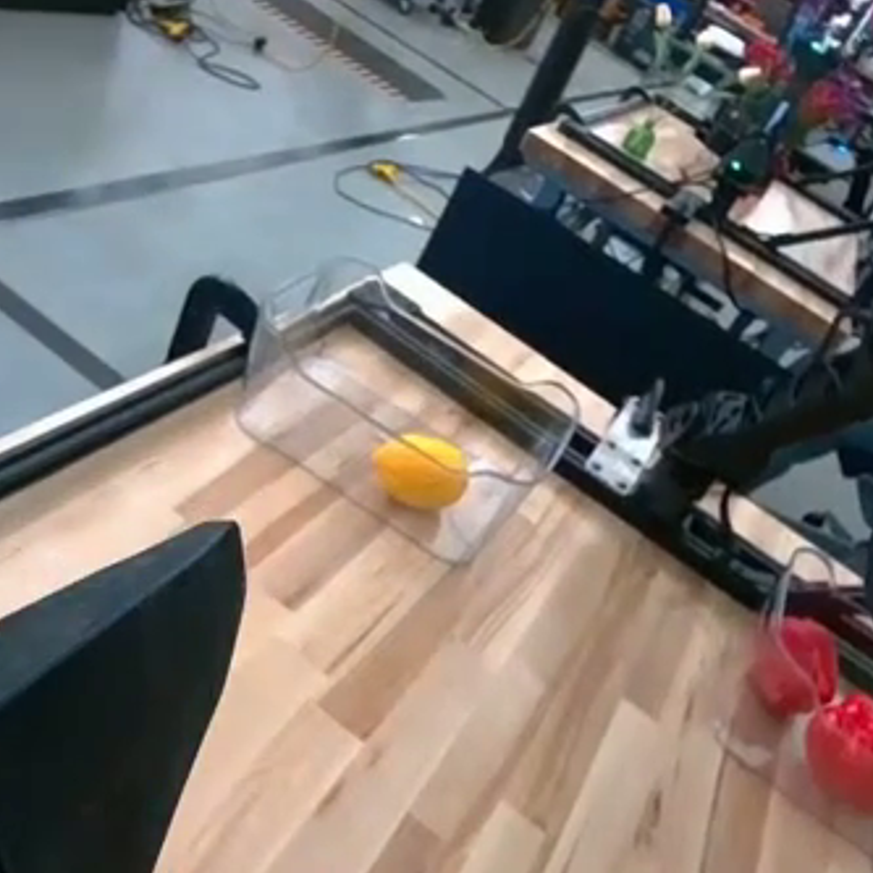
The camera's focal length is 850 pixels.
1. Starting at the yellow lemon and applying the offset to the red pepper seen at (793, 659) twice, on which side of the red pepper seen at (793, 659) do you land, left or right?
right
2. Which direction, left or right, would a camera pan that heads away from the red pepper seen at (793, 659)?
left
